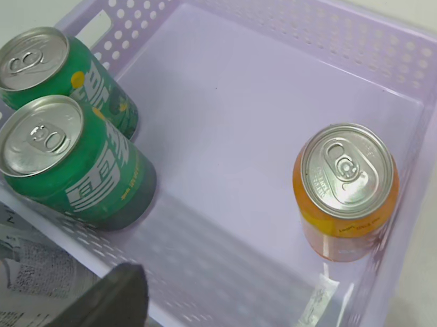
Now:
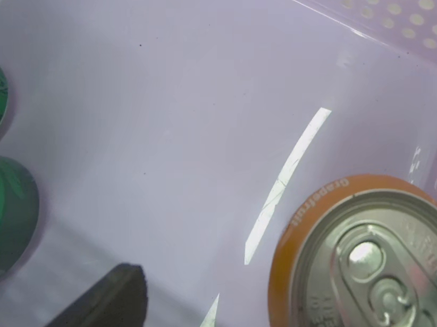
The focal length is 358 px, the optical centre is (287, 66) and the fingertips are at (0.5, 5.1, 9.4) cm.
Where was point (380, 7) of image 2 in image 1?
[366, 57]
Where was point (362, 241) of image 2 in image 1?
[334, 145]
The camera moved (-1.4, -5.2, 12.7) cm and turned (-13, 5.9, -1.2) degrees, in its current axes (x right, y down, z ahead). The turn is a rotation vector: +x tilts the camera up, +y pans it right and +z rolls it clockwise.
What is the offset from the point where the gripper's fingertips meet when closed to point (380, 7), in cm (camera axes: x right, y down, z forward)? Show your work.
In image 1: (366, 57)
Lens distortion: small
Without the rotation = (366, 57) rotated by (13, -5.9, 1.2) degrees = (331, -24)
Parallax in x = 331 - 380 = -49 px
Pixels from centre = 331 - 287 = 44 px
Depth = (focal length * move right - pixels from centre * move ahead) / parallax = (358 * (-1.4) - 44 * 12.7) / (-49) = (-501.2 - 558.8) / (-49) = -1060 / (-49) = 21.6 cm
Right of the camera ~ 5.6 cm
Down from the camera ~ -3.4 cm
From the fingertips = (right, down, depth) - fingertips = (5.6, -3.4, 21.6) - (0.5, 5.1, 9.4) = (5.1, -8.5, 12.2) cm
Would the fingertips close on that exact spot? no
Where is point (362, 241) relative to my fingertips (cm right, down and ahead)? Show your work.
In image 1: (334, 145)
Lens distortion: small
Without the rotation = (334, 145) rotated by (13, -5.9, 1.2) degrees = (295, 63)
Parallax in y = 63 - 241 = -178 px
Pixels from centre = 63 - 66 = -3 px
Depth = (focal length * move down - pixels from centre * move ahead) / parallax = (358 * (-5.2) - (-3) * 12.7) / (-178) = (-1861.6 - (-38.1)) / (-178) = -1823.5 / (-178) = 10.2 cm
Right of the camera ~ 2.1 cm
Down from the camera ~ 4.6 cm
From the fingertips = (right, down, depth) - fingertips = (2.1, 4.6, 10.2) - (0.5, 5.1, 9.4) = (1.6, -0.5, 0.8) cm
Would the fingertips close on that exact spot? maybe
